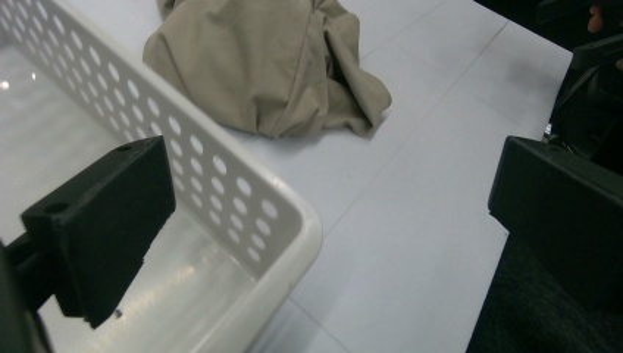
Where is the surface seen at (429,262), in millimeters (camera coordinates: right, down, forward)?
(82, 59, 217)

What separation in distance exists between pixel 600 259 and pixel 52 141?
25.9cm

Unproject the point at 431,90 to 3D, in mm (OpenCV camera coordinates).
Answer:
(128, -90, 336)

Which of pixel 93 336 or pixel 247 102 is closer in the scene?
pixel 93 336

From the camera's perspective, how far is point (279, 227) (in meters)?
0.14

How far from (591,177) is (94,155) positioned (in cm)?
23.5

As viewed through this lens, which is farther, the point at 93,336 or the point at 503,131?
the point at 503,131

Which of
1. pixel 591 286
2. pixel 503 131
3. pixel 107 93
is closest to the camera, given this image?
pixel 591 286

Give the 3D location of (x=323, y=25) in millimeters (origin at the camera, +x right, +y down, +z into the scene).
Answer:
(11, -119, 250)

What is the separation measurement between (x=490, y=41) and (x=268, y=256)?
450mm

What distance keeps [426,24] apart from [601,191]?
1.408ft

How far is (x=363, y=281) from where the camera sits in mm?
198

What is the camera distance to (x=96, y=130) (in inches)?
8.21

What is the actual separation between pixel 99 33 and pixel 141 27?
6.19 inches

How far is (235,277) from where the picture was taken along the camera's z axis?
0.18 meters

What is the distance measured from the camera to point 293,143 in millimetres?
245

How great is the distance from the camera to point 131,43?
270mm

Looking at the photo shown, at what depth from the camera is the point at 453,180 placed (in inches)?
10.53

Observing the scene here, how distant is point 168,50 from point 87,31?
80 millimetres

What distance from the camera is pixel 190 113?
13.7 cm

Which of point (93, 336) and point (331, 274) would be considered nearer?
point (93, 336)

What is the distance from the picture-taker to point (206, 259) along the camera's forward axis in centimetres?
18.1

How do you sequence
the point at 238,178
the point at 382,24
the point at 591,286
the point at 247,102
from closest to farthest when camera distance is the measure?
the point at 591,286 < the point at 238,178 < the point at 247,102 < the point at 382,24
